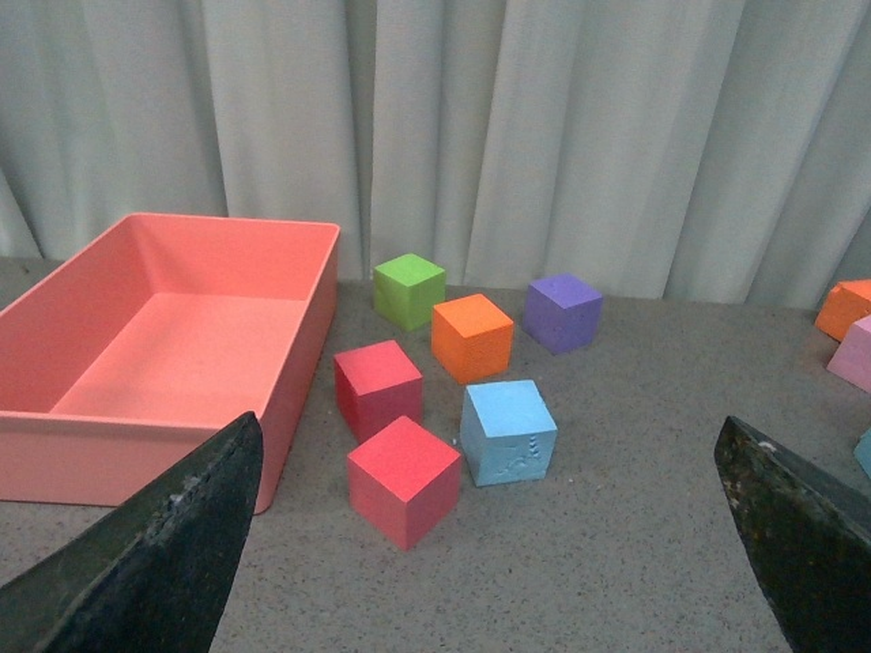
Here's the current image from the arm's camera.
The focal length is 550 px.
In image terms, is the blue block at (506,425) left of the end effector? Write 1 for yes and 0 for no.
0

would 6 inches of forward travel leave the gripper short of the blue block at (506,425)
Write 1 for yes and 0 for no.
1

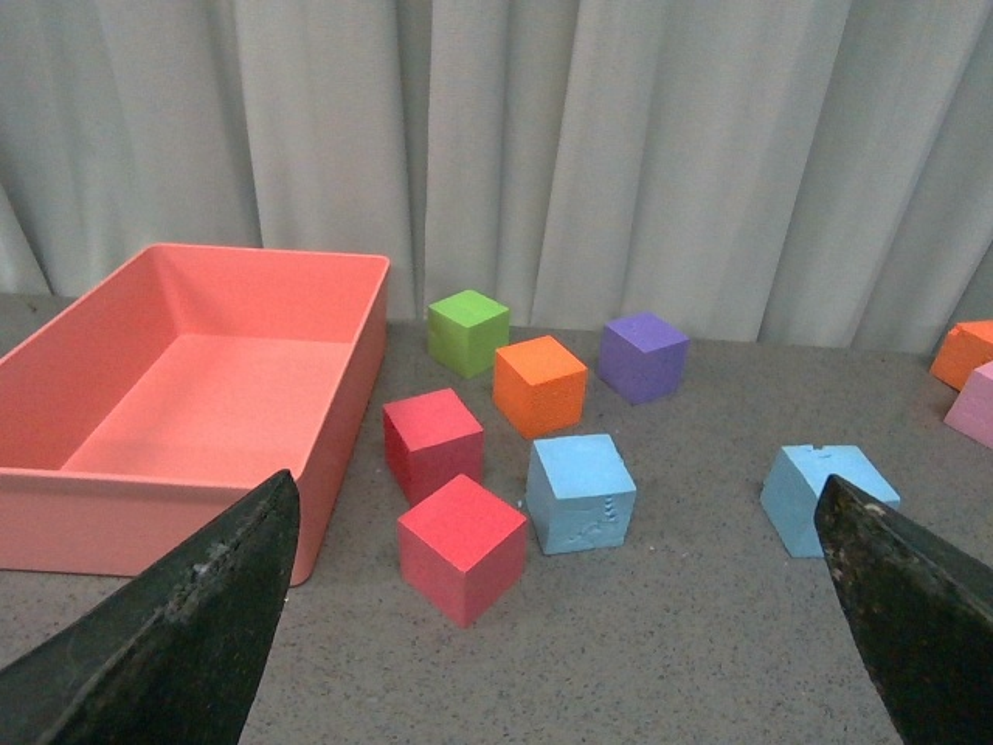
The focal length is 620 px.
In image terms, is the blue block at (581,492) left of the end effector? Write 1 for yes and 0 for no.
0

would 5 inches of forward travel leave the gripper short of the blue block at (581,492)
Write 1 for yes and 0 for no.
1

